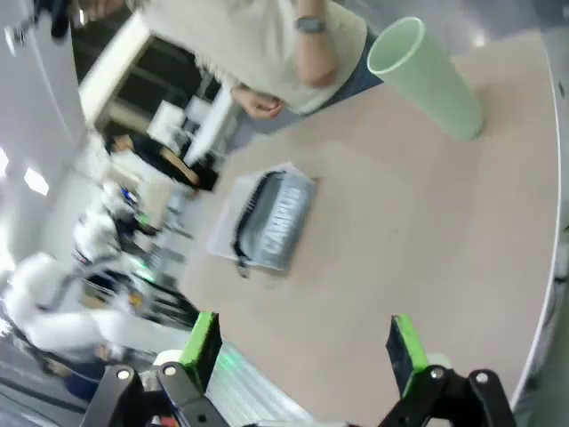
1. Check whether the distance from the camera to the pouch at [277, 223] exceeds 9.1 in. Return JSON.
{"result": true}
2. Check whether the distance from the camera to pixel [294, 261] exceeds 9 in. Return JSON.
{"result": true}
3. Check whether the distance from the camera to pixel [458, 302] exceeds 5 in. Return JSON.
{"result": true}
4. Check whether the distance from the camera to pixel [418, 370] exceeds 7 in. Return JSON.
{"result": false}
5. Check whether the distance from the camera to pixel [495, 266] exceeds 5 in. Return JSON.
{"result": true}
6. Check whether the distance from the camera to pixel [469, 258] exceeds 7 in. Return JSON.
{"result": true}
